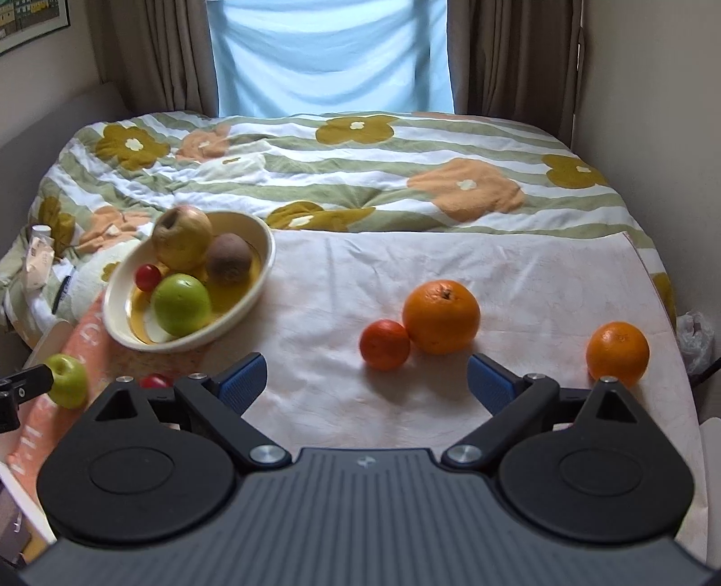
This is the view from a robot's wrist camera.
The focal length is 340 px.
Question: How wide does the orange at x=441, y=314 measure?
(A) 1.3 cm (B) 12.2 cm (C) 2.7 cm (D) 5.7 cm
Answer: D

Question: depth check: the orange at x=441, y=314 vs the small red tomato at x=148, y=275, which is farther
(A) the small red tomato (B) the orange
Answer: A

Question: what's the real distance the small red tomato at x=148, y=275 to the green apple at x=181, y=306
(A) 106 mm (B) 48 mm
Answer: A

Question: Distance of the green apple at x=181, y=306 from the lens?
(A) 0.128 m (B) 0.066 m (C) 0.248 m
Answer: C

